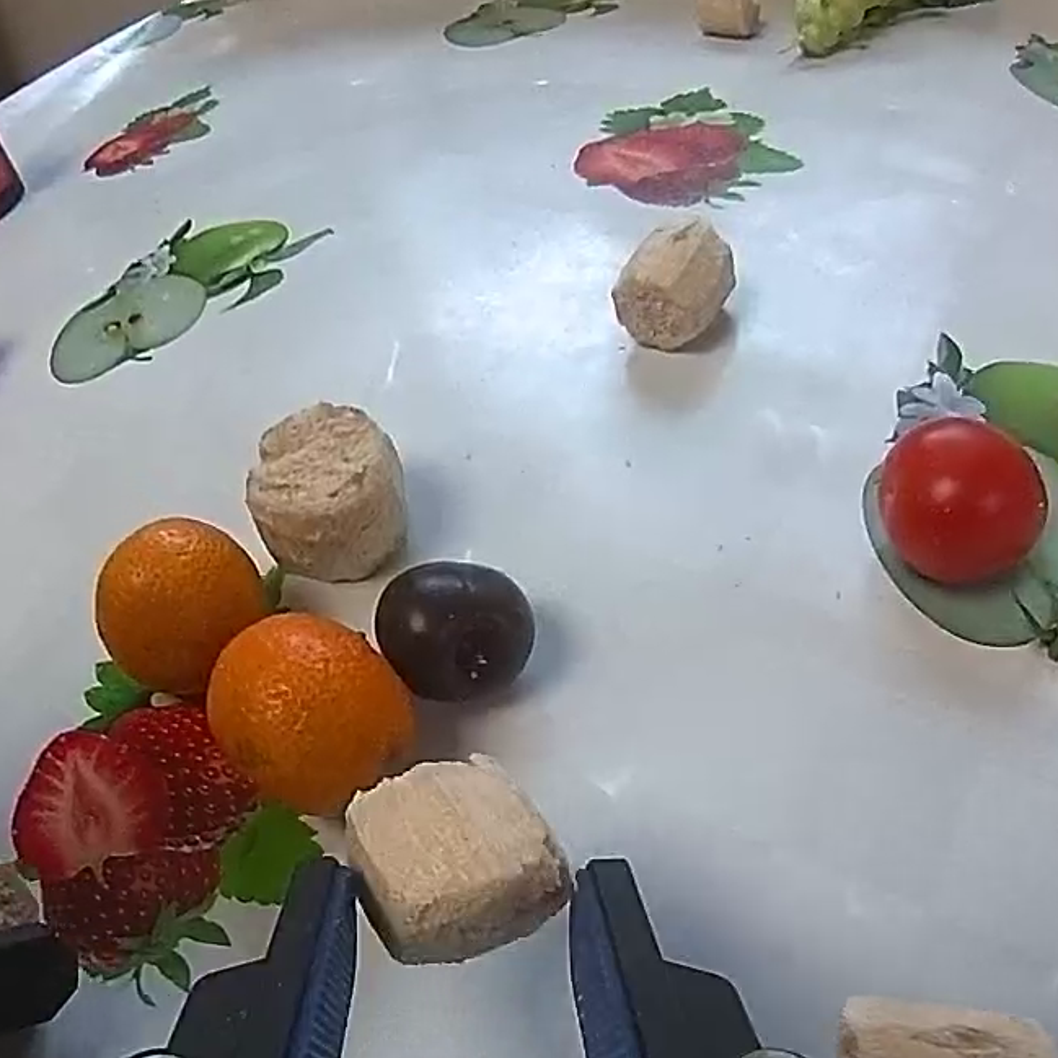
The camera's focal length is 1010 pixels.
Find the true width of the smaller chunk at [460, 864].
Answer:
23 millimeters
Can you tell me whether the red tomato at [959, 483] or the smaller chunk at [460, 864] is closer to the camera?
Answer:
The smaller chunk
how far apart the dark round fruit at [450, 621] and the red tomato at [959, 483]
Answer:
95 millimeters
